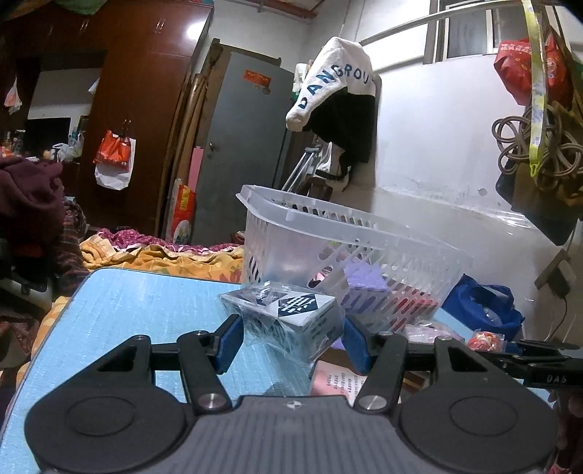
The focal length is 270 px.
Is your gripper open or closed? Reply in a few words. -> Partly open, around a packet.
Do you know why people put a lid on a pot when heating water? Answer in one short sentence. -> A lid keeps the heat in, so the water boils sooner.
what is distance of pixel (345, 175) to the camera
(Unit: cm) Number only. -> 140.1
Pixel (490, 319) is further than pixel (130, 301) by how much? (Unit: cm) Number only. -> 35.3
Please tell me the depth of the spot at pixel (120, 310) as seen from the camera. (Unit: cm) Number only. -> 22.8
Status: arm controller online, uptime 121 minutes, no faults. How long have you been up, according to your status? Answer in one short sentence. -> My uptime is 121 minutes.
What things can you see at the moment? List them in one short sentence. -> I can see a white plastic basket, some wrapped packets, a light blue checked cover, hanging bags and a hanging black-and-white garment.
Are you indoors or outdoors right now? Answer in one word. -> Indoors
